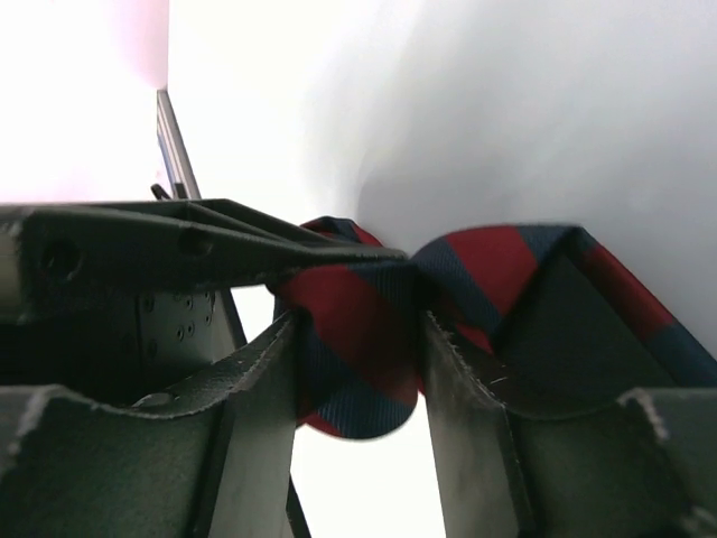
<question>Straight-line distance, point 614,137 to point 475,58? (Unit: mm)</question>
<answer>Somewhere around 56 mm.</answer>
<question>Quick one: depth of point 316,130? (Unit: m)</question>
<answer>0.241 m.</answer>
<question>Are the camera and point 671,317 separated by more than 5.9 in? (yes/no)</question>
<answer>no</answer>
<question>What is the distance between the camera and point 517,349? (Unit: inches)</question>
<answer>About 4.9 in.</answer>
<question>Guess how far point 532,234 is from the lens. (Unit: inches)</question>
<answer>Point 532,234 sits about 4.7 in away.</answer>
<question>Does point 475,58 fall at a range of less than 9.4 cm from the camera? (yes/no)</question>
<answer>no</answer>
